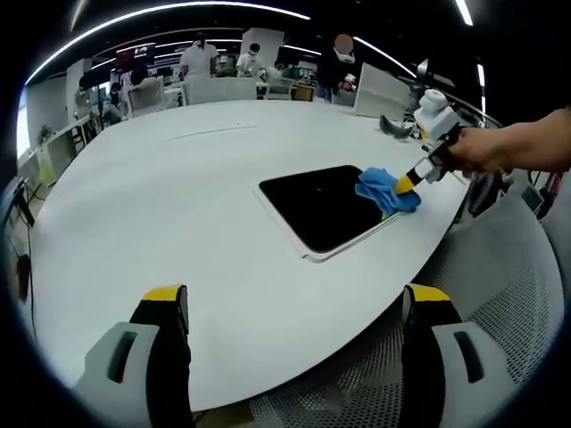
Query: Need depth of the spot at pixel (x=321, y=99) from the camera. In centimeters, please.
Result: 152.6
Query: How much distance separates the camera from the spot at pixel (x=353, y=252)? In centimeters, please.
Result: 23.2
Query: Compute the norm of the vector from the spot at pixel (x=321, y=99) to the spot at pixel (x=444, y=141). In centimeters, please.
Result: 163.7
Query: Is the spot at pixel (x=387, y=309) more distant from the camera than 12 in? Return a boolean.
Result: false
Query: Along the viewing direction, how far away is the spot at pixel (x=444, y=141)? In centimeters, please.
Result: 20.8
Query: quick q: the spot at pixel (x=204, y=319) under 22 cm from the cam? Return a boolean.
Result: true
